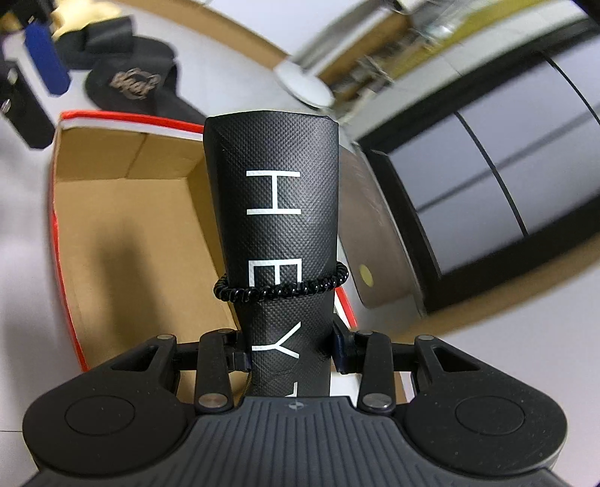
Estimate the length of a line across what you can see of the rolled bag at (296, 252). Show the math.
Actual size ≈ 4.0 cm
Endpoints: (224, 257), (337, 250)
Size in the image = √((337 − 224)² + (257 − 250)²) = 113 px
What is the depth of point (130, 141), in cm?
24.1
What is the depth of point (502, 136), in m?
0.679
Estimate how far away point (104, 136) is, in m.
0.213
